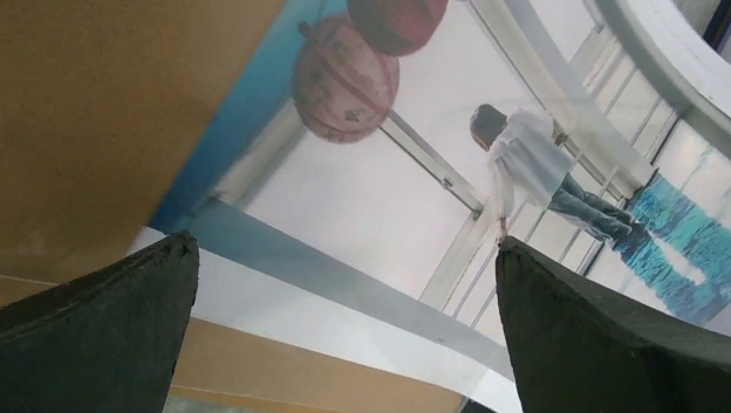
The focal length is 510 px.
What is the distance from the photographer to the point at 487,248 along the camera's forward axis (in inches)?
13.18

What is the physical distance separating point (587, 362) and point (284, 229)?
151mm

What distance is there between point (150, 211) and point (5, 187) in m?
0.043

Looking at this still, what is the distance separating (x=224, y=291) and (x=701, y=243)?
1.038 ft

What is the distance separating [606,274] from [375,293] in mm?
177

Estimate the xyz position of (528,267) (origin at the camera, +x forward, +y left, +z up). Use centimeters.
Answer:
(11.9, -3.8, -1.4)

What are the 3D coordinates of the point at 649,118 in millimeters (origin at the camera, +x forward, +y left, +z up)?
(335, -191, 59)

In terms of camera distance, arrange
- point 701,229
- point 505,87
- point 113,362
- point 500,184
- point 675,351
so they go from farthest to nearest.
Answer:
point 701,229, point 500,184, point 505,87, point 113,362, point 675,351

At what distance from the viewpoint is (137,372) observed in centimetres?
11.1

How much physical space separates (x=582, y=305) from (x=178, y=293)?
9.8cm

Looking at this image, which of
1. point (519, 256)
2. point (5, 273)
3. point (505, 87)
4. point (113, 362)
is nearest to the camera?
point (113, 362)

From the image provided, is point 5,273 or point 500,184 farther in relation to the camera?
point 500,184

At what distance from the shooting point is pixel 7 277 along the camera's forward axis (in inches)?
6.03

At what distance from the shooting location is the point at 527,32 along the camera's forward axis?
0.273 meters

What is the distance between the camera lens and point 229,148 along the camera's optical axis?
0.617 ft

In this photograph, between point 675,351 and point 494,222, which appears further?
point 494,222

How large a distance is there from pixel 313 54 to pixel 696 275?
30.7 centimetres

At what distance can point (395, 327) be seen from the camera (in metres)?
0.299

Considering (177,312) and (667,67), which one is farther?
(667,67)

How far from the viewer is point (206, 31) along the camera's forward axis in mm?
167

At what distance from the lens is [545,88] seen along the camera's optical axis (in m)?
0.297

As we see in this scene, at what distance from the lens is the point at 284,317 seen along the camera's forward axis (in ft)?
0.776

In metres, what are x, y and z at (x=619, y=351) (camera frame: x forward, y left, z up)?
(0.077, -0.038, -0.022)
